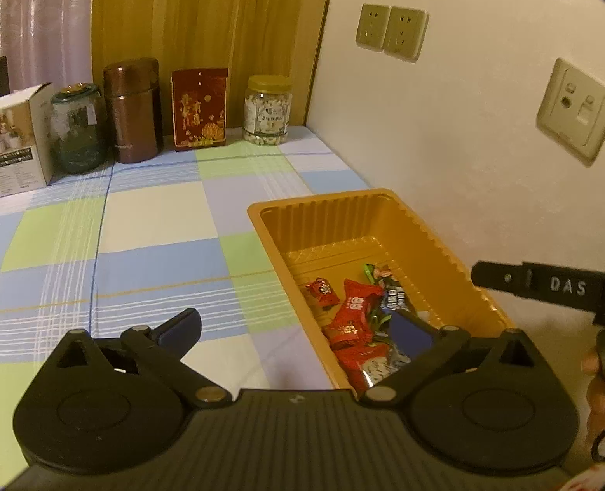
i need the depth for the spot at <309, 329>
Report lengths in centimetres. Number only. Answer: 22.1
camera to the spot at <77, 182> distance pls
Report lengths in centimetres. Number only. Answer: 41.0
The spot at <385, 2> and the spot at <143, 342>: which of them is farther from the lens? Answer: spot at <385, 2>
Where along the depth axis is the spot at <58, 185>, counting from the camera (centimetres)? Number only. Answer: 39.3
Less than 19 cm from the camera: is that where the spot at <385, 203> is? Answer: nope
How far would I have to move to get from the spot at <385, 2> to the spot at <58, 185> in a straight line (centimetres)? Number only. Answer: 68.1
